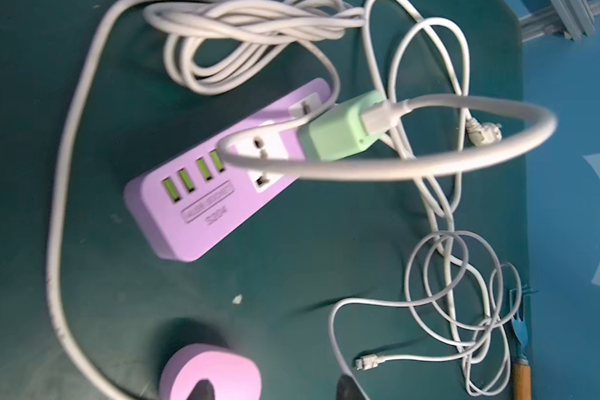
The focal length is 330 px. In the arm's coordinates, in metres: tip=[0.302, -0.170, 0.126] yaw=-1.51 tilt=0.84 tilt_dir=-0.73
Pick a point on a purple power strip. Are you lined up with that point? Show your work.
Purple power strip: at (189, 208)
Going straight down, the gripper lands at: (150, 309)
Gap right in the image ~ 0.009 m
Gap up in the image ~ 0.053 m
Image right, in the arm's axes = (cos(yaw), sin(yaw)) = (cos(-1.51), sin(-1.51)) = (0.061, -0.998)
Image up, in the arm's axes = (-sin(yaw), cos(yaw)) = (0.998, 0.061)
Move = gap right * image right + gap up * image up = 0.009 * (0.061, -0.998) + 0.053 * (0.998, 0.061) = (0.053, -0.006) m
Goal = tip + move = (0.302, -0.170) + (0.053, -0.006) = (0.355, -0.176) m
Distance to move = sqrt(0.053**2 + (-0.006)**2) = 0.053 m
Lined up (within 0.02 m)? 0.053 >= 0.02, so no
